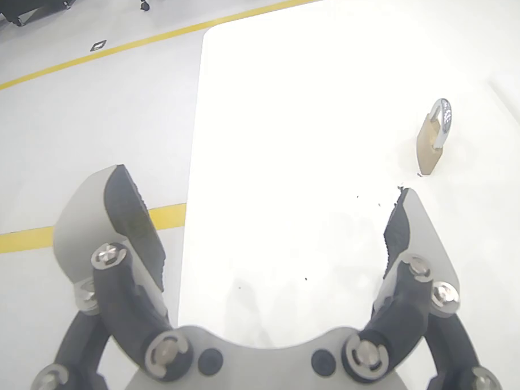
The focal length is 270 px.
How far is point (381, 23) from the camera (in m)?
0.376
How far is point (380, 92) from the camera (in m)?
0.310
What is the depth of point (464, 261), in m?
0.203
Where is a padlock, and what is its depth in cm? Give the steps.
Pixel: (434, 141)
Opposite edges: (420, 173), (444, 99)
Span in the image = sqrt((444 - 420)^2 + (173 - 99)^2) = 78 px
Actual span: about 6.8 cm
Depth = focal length * actual span / span in the image = 270 * 6.8 / 78 = 23.5 cm
